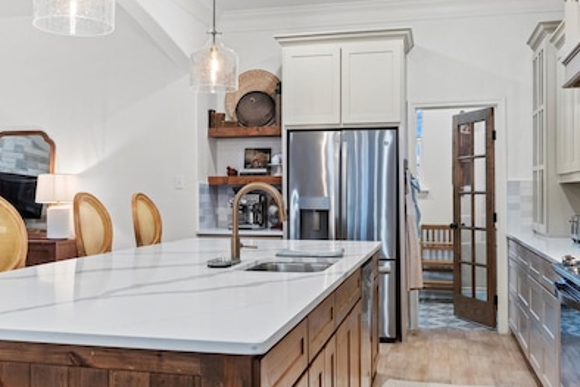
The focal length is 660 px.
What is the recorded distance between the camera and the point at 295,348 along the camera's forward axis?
1.74m

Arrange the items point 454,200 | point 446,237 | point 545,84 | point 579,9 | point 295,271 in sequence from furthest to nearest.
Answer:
point 446,237
point 454,200
point 545,84
point 579,9
point 295,271

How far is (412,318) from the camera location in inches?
229

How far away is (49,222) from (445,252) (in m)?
4.56

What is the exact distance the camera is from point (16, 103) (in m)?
5.98

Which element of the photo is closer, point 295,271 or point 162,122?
point 295,271

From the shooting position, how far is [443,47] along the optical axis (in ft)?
19.1

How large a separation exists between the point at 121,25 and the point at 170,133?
1.04 m

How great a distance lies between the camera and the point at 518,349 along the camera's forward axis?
508 cm

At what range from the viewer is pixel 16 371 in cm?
149

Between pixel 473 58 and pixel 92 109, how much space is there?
11.0 ft

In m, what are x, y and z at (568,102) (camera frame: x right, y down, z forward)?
(1.83, -0.60, 4.55)

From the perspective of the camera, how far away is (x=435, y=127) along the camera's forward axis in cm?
848

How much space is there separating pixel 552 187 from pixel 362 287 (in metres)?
2.23

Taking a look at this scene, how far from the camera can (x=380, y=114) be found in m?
5.34

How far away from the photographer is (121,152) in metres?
5.85

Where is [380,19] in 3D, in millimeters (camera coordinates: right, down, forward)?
(781, -1513, 5892)

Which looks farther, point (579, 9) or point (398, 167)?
point (398, 167)

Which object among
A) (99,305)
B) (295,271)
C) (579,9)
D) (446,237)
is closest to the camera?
(99,305)

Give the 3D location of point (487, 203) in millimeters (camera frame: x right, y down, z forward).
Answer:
(1690, 90, 5865)

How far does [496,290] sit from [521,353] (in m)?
0.93

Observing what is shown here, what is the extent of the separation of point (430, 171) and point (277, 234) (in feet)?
11.7
